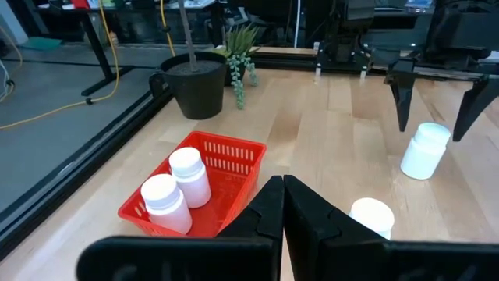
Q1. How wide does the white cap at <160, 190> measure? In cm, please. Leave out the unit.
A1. 3.3

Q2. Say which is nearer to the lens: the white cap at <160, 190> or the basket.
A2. white cap

